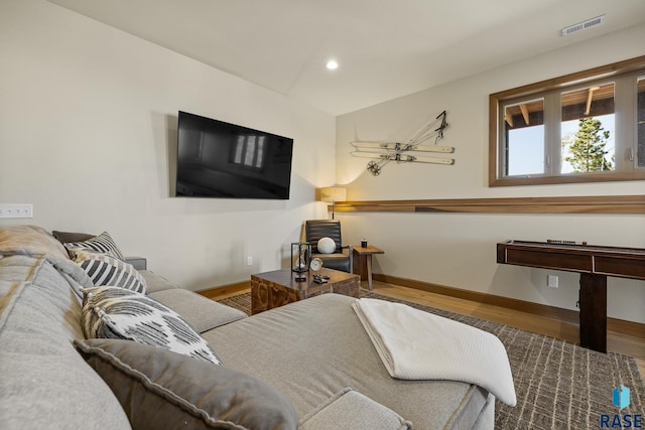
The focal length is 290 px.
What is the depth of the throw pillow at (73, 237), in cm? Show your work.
Opposite edges: (51, 232), (95, 236)
Real size ≈ 33.2 cm
Size in the image = √((95 − 51)² + (236 − 232)²) = 44 px
Depth = focal length × real size / size in the image = 290 × 33.2 / 44 = 218.8 cm
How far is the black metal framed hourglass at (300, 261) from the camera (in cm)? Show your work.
Opposite edges: (300, 241), (300, 281)
Real size ≈ 37.8 cm
Size in the image = 281 − 241 = 40 px
Depth = focal length × real size / size in the image = 290 × 37.8 / 40 = 274.1 cm
